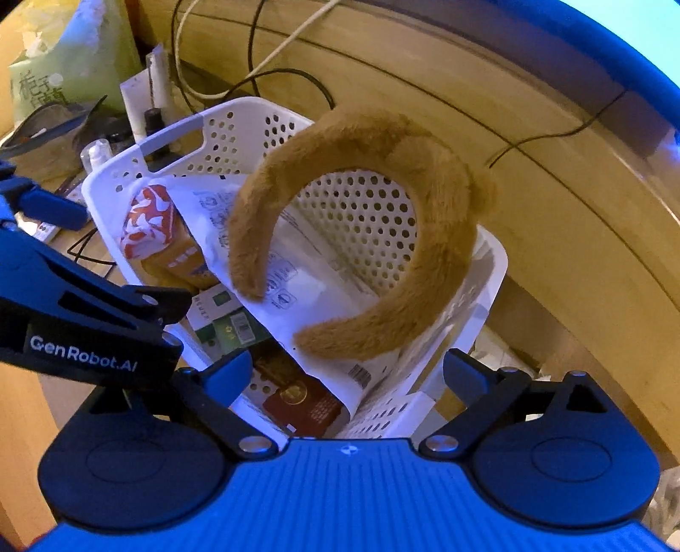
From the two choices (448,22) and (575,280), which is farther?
(575,280)

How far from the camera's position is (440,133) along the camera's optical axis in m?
0.304

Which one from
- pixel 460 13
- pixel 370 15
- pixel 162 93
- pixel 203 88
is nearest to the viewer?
pixel 460 13

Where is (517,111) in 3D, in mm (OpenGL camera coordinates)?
(156, 152, -235)

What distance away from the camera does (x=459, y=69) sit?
0.247 m

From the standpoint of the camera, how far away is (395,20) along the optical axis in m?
0.251

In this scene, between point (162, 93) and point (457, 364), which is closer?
point (457, 364)

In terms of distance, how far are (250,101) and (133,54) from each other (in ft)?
1.837

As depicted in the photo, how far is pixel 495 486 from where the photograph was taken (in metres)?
0.041

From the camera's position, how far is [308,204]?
0.375 m

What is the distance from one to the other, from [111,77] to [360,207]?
0.661m

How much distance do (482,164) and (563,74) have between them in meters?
0.133

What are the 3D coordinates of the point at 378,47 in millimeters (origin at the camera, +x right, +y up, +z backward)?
(32, 252, -284)

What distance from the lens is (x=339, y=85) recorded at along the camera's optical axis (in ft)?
1.141

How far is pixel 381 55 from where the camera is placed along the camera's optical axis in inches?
11.35

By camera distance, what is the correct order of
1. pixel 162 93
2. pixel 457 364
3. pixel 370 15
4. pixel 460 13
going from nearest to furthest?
pixel 457 364, pixel 460 13, pixel 370 15, pixel 162 93

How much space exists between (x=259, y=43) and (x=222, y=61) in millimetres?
123

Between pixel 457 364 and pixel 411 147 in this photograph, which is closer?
pixel 457 364

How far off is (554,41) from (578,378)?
27.2 cm

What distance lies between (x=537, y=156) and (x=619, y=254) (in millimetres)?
130

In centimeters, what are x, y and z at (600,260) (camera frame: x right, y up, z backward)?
(25.7, 1.6, -25.0)

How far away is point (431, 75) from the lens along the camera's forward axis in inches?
10.60

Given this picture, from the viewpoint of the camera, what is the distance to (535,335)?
363mm
